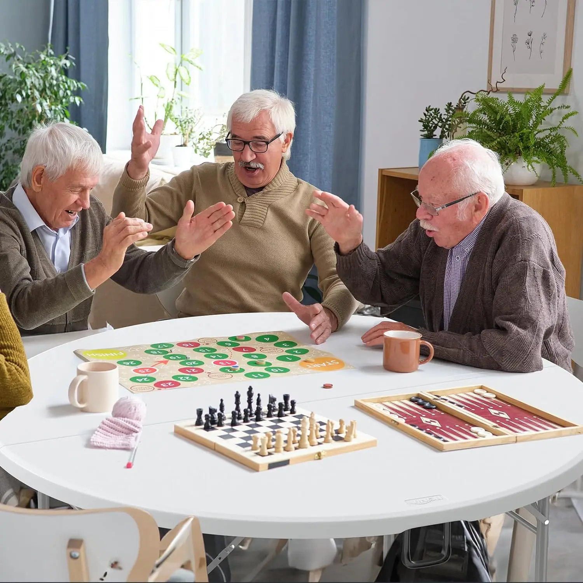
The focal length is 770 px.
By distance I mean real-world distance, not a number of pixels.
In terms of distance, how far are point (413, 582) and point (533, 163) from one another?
1888 mm

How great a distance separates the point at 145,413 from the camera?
137 cm

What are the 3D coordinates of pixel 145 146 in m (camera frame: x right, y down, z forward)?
(-0.47, -0.47, 2.50)

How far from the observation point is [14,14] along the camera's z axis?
6.03 metres

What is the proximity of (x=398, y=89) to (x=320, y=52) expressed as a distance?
54cm

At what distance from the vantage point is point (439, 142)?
11.1 ft

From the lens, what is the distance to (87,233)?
2.24 m

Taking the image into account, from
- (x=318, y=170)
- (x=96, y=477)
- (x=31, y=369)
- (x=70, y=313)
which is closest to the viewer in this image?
(x=96, y=477)

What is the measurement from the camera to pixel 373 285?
2.15m

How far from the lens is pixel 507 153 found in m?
3.04

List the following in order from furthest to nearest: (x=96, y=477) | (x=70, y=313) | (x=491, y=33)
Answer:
(x=491, y=33), (x=70, y=313), (x=96, y=477)

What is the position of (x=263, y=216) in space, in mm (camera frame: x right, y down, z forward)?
(-89, -240, 2473)

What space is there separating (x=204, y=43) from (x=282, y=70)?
5.08 ft

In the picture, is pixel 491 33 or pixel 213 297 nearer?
pixel 213 297

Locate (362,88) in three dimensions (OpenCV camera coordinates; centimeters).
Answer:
(39, -111, 423)

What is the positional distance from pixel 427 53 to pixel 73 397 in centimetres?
300

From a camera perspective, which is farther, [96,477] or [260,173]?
[260,173]

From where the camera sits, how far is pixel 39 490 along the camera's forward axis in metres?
1.14

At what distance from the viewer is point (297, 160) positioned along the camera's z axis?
4.46 m

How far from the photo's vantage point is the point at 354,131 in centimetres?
425

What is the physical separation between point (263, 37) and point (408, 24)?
1.01 m

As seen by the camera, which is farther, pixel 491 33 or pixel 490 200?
pixel 491 33

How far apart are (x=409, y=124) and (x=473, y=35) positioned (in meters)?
0.57
